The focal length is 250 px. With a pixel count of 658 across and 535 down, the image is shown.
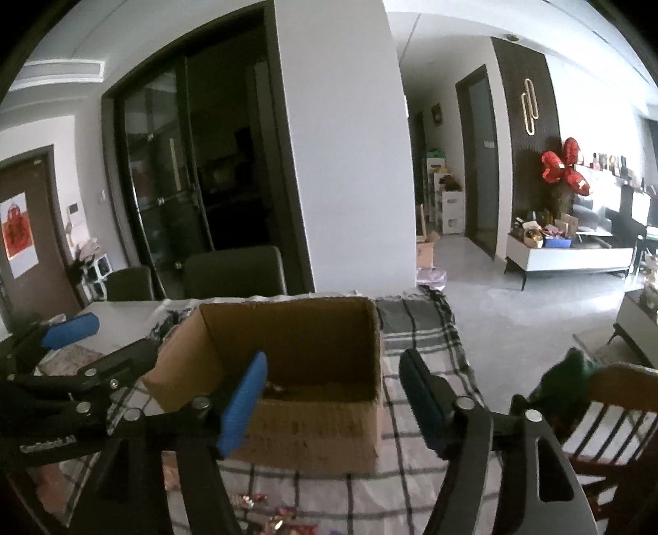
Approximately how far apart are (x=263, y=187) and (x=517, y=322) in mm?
1922

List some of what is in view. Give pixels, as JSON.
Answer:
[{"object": "wooden chair", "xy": [625, 388]}]

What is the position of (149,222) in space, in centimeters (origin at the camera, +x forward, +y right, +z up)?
(153.0, -140.2, 47.0)

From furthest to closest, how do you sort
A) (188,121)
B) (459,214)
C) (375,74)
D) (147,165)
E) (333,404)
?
(459,214), (147,165), (188,121), (375,74), (333,404)

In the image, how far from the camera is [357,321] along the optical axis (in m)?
0.291

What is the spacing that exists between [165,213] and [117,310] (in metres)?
1.083

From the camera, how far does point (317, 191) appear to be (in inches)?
48.79

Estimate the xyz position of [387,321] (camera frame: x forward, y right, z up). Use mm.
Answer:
(481, 105, -74)

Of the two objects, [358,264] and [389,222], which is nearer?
[389,222]

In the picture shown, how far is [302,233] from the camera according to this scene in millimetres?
1355

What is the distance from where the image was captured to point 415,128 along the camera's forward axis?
11.633 feet

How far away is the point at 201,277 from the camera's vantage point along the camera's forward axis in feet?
2.369

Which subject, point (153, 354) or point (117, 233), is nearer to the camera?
point (153, 354)

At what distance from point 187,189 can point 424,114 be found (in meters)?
3.963

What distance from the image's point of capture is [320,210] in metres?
1.282

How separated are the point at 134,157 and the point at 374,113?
1718 millimetres

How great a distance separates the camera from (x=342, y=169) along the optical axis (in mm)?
1178

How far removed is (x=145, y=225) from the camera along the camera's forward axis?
1546 mm
